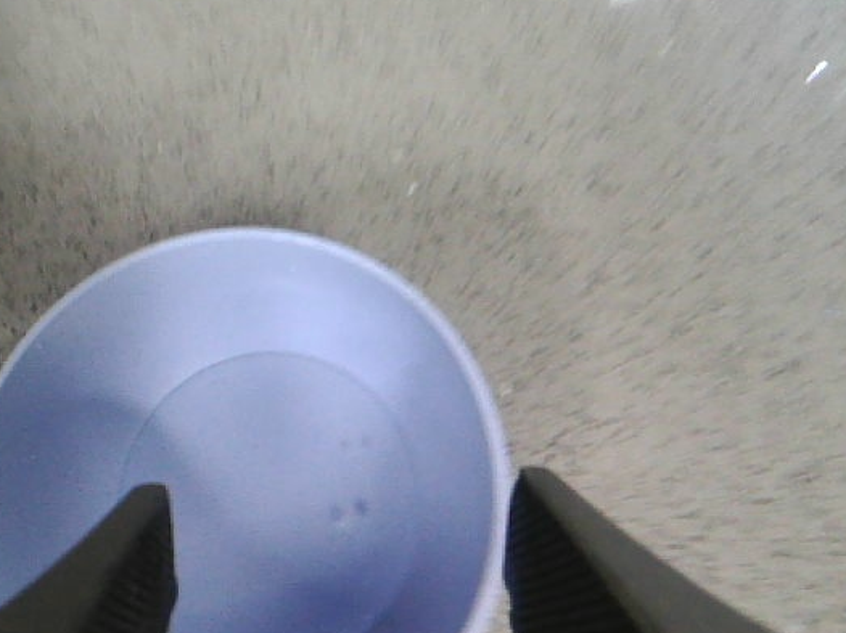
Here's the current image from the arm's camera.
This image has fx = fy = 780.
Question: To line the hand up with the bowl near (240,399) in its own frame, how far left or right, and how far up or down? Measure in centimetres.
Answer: It's 4 cm to the left and 6 cm down in the gripper's frame.

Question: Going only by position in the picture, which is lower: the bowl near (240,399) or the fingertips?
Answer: In the picture, the fingertips appear lower than the bowl near (240,399).

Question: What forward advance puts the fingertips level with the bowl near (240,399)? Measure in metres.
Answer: Around 0.16 m to go.

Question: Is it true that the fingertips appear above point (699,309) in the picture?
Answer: No.

